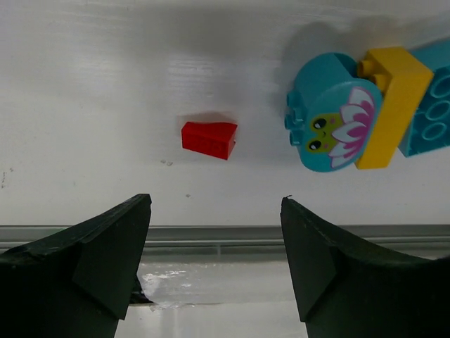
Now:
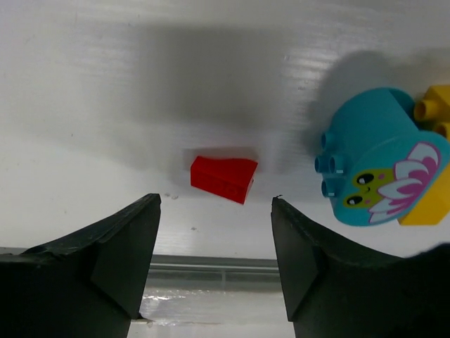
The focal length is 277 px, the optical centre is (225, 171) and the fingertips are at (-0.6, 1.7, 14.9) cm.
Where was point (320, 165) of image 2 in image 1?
[288, 123]
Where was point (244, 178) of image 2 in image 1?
[226, 135]
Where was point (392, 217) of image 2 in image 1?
[349, 161]
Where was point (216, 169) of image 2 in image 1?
[203, 130]
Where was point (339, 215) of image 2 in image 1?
[306, 162]
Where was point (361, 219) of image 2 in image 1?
[324, 164]
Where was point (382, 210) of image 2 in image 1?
[339, 154]
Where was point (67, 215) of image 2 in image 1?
[77, 187]
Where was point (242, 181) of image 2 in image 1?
[224, 137]
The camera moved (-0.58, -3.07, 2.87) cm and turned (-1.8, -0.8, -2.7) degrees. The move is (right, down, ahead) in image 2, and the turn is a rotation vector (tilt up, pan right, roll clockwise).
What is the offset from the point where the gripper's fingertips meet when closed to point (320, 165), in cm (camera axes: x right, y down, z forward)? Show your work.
Same point in image 1: (288, 123)
Lens distortion: small
With the camera's turn undone = (288, 123) rotated by (1.8, 0.8, 2.7) degrees = (295, 117)
Disparity in y = 117 - 165 = -48 px
Pixels from centre = 117 - 171 = -54 px
Depth = (focal length * move down - pixels from centre * move ahead) / disparity = (277 * (-3.07) - (-54) * 2.87) / (-48) = (-850.39 - (-154.98)) / (-48) = -695.41 / (-48) = 14.5 cm
Right of the camera = (x - centre x) * depth / focal length = (320 - 225) * 14.5 / 277 = 5.0 cm
Down from the camera = (y - centre y) * depth / focal length = (165 - 171) * 14.5 / 277 = -0.3 cm
From the fingertips = (right, down, depth) - fingertips = (5.0, -0.3, 14.5) - (-0.6, 1.7, 14.9) = (5.6, -2.0, -0.4) cm
Would closing now pinch that exact spot? no
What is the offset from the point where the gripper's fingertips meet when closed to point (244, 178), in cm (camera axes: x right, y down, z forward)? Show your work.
Same point in image 1: (226, 135)
Lens distortion: small
With the camera's turn undone = (226, 135) rotated by (1.8, 0.8, 2.7) degrees = (232, 126)
Disparity in y = 126 - 178 = -52 px
Pixels from centre = 126 - 171 = -45 px
Depth = (focal length * move down - pixels from centre * move ahead) / disparity = (277 * (-3.07) - (-45) * 2.87) / (-52) = (-850.39 - (-129.15)) / (-52) = -721.24 / (-52) = 13.9 cm
Right of the camera = (x - centre x) * depth / focal length = (244 - 225) * 13.9 / 277 = 1.0 cm
Down from the camera = (y - centre y) * depth / focal length = (178 - 171) * 13.9 / 277 = 0.4 cm
From the fingertips = (right, down, depth) - fingertips = (1.0, 0.4, 13.9) - (-0.6, 1.7, 14.9) = (1.6, -1.3, -1.0) cm
Would closing now pinch that exact spot? maybe
